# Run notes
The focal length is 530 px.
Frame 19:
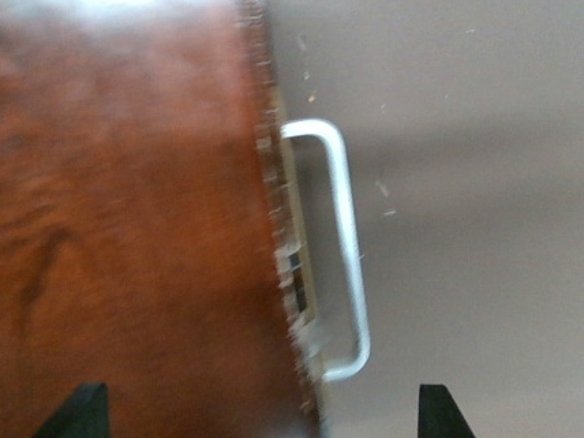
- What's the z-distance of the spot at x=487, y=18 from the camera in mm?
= 423
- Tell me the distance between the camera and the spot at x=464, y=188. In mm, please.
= 471
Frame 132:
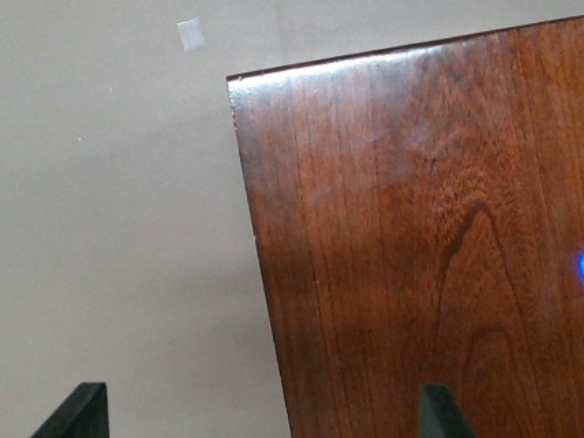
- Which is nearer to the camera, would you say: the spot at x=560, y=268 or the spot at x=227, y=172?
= spot at x=560, y=268
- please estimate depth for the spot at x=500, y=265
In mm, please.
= 368
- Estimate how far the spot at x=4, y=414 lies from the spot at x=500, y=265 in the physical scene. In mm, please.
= 582
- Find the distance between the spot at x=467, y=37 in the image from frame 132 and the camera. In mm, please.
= 344
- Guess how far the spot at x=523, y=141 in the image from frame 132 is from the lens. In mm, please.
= 353
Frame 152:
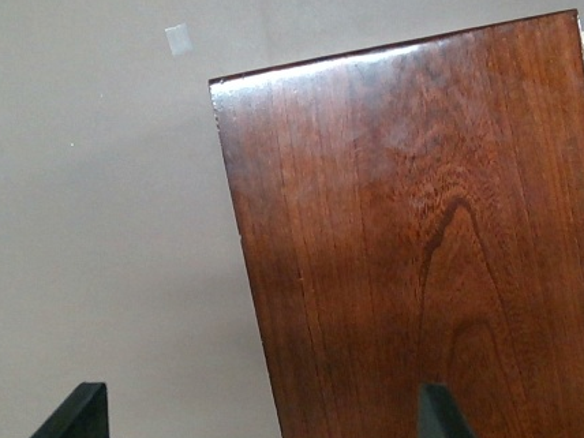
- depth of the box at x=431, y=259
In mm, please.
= 376
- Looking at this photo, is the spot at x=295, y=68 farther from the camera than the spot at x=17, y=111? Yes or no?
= No.
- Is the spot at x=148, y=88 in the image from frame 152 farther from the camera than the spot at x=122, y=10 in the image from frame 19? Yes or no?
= Yes.
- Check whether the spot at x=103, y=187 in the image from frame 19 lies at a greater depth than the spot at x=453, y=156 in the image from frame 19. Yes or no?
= No.
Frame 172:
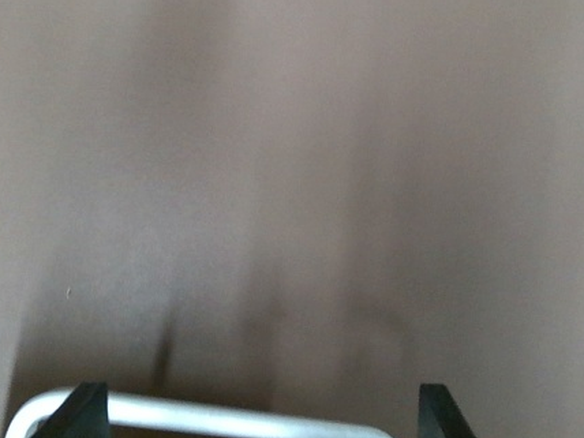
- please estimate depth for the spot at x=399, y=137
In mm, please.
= 390
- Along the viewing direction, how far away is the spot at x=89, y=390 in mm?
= 145
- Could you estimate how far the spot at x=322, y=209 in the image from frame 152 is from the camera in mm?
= 372
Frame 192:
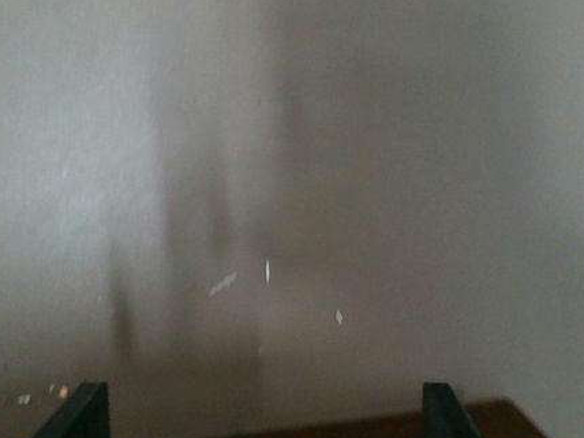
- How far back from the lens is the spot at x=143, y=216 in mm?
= 265
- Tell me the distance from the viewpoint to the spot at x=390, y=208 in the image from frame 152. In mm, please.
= 371
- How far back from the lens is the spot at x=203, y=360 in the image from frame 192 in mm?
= 285
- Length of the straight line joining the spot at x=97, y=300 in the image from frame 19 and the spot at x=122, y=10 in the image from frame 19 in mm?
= 135
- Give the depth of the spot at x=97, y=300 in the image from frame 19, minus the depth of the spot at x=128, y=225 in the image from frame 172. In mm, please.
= -110
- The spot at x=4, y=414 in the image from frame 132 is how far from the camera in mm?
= 629
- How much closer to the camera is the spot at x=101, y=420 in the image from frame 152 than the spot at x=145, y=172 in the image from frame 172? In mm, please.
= 222
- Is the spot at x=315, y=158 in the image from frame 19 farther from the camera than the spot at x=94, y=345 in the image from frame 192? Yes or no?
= Yes.
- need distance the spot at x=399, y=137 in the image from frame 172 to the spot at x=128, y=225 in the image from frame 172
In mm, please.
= 204
